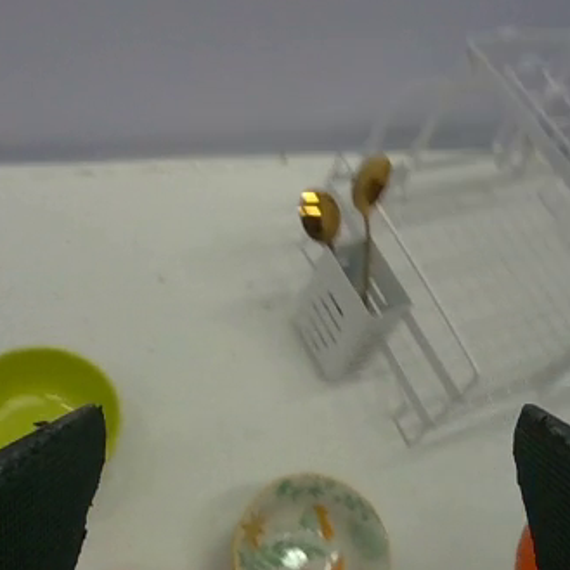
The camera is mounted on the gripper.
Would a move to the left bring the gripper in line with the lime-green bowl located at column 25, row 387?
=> yes
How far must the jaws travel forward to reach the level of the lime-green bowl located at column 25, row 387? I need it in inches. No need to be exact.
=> roughly 9 in
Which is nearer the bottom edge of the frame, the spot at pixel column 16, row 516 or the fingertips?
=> the spot at pixel column 16, row 516
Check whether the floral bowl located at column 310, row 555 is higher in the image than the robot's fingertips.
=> no
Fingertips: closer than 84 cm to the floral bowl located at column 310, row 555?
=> yes
